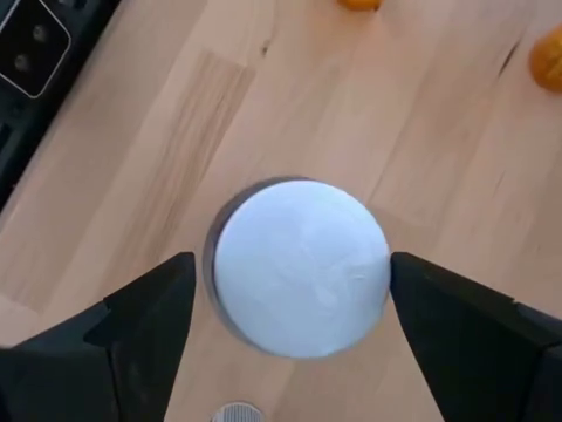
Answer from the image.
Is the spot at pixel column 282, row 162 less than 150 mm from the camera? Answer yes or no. No.
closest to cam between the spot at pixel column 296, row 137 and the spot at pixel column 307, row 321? The spot at pixel column 307, row 321.
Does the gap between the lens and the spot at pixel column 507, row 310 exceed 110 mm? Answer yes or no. No.
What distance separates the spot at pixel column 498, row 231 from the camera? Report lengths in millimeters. 237 mm.
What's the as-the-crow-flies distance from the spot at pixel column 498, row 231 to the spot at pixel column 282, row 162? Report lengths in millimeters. 137 mm.
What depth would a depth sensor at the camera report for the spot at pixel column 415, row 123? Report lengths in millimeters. 238 mm.
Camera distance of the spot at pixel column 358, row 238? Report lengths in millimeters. 104 mm.
